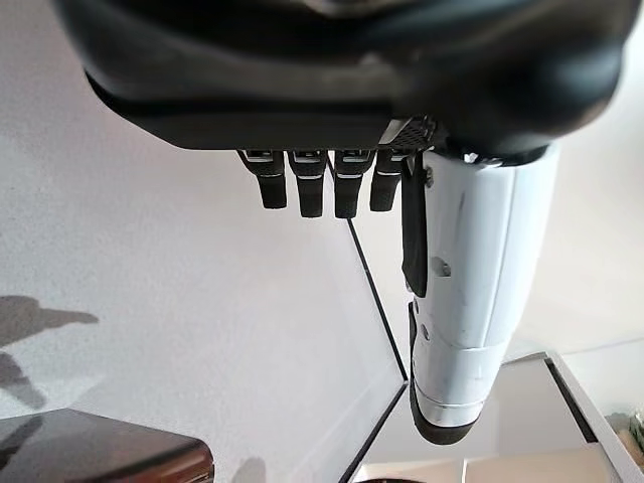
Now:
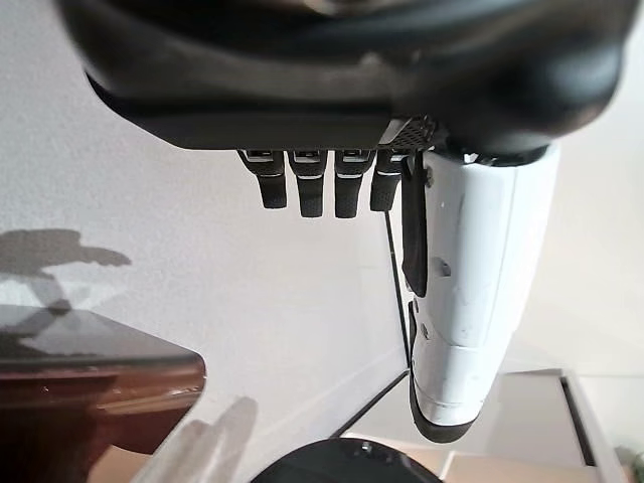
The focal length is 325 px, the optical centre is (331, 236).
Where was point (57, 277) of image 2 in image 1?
[30, 381]
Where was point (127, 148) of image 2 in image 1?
[84, 229]
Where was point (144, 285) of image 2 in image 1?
[124, 367]
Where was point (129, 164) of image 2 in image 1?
[89, 245]
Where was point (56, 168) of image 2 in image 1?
[12, 267]
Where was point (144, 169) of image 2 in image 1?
[105, 247]
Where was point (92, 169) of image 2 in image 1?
[50, 259]
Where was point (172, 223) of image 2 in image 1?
[143, 295]
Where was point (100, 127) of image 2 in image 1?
[52, 214]
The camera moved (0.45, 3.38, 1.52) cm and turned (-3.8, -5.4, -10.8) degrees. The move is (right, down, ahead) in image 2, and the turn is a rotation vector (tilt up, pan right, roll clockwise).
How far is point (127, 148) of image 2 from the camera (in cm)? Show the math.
In image 1: (84, 229)
Lens distortion: small
Without the rotation = (84, 229) rotated by (3.8, 5.4, 10.8) degrees = (135, 168)
Shift in y = 168 − 148 = 20 px
Pixels from centre = 168 − 236 = -68 px
Depth = (focal length × move down − pixels from centre × move ahead) / shift = (325 × 3.38 − (-68) × 1.52) / 20 = (1098.5 − (-103.36)) / 20 = 1201.86 / 20 = 60.1 cm
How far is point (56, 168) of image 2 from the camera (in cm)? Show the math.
In image 1: (12, 267)
Lens distortion: small
Without the rotation = (12, 267) rotated by (3.8, 5.4, 10.8) degrees = (68, 191)
Shift in y = 191 − 168 = 23 px
Pixels from centre = 191 − 236 = -45 px
Depth = (focal length × move down − pixels from centre × move ahead) / shift = (325 × 3.38 − (-45) × 1.52) / 23 = (1098.5 − (-68.4)) / 23 = 1166.9 / 23 = 50.7 cm
